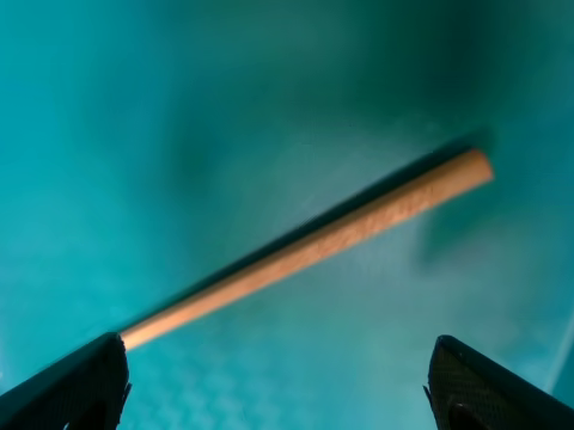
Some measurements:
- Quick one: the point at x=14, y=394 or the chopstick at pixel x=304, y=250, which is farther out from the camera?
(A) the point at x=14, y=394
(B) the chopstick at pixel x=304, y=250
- B
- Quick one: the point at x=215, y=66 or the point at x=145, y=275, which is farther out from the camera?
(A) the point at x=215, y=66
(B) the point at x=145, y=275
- B
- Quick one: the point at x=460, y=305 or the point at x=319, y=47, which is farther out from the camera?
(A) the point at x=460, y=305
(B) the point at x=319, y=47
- A
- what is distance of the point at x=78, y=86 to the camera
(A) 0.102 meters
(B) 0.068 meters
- A
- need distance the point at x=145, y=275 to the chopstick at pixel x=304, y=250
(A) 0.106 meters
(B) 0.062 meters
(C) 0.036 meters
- B
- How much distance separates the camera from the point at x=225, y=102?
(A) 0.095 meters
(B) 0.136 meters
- A
